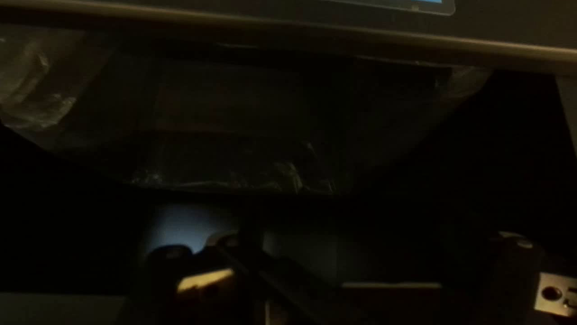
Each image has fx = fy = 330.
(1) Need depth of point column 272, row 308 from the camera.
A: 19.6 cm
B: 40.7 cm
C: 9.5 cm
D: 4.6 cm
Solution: C: 9.5 cm
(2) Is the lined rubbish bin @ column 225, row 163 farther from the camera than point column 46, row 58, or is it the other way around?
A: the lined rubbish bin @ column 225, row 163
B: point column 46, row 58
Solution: A: the lined rubbish bin @ column 225, row 163
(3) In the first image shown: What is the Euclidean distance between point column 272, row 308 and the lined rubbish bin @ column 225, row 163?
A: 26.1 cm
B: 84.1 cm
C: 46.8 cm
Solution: C: 46.8 cm
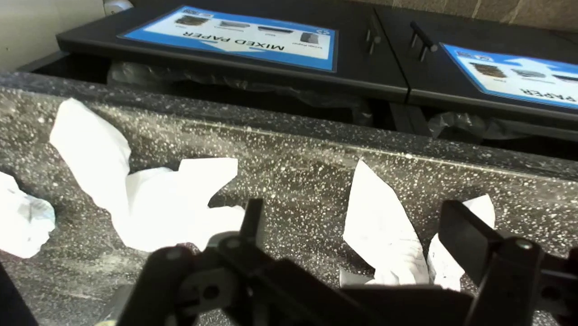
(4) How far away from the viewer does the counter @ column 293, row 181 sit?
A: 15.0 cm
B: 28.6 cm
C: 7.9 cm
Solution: B: 28.6 cm
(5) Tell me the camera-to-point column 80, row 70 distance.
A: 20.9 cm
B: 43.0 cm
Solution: B: 43.0 cm
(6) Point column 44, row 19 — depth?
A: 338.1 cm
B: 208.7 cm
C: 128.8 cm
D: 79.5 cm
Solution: D: 79.5 cm
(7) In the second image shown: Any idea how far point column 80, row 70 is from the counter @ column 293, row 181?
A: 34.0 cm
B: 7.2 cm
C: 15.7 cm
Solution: A: 34.0 cm
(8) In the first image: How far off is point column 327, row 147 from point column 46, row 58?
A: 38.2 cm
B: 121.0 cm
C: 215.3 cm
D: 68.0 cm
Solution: A: 38.2 cm
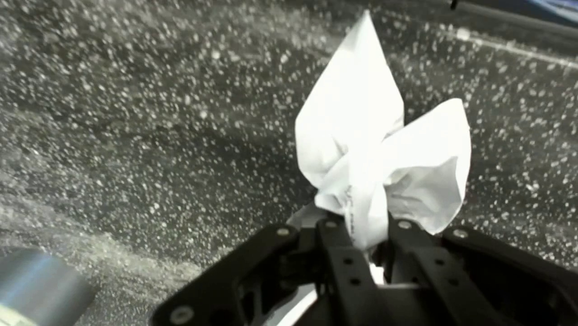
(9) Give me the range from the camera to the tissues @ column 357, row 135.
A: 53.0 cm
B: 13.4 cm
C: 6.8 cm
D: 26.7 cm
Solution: B: 13.4 cm
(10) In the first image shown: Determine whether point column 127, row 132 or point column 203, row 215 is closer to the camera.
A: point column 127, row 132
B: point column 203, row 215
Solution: A: point column 127, row 132
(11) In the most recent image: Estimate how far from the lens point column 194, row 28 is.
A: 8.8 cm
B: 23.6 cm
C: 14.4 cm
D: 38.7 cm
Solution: C: 14.4 cm
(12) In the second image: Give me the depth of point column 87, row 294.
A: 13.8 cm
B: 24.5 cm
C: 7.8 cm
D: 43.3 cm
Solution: D: 43.3 cm
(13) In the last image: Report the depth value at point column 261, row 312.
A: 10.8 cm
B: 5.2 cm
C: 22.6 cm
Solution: A: 10.8 cm
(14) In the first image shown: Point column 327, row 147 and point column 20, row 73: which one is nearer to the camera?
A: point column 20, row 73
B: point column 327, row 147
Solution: A: point column 20, row 73
